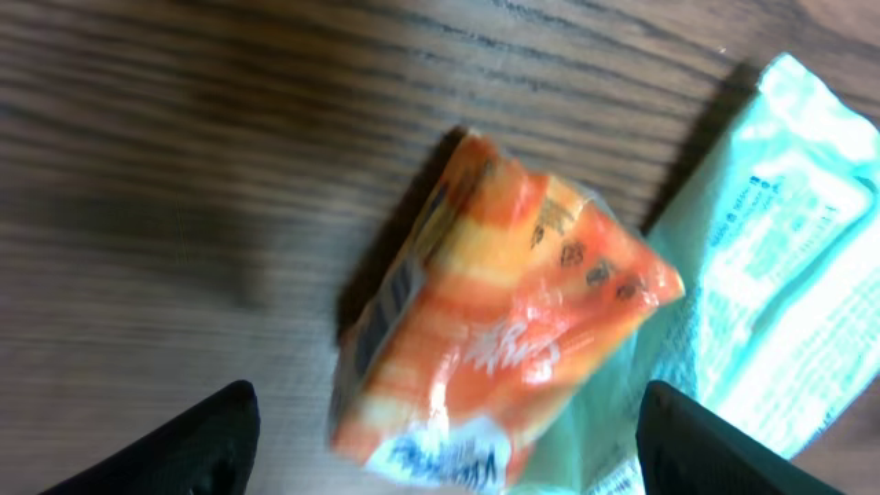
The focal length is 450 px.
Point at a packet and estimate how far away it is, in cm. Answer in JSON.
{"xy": [524, 283], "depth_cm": 8.1}
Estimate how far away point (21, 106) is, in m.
0.087
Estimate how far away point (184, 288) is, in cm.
10.8
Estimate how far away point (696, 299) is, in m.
0.103
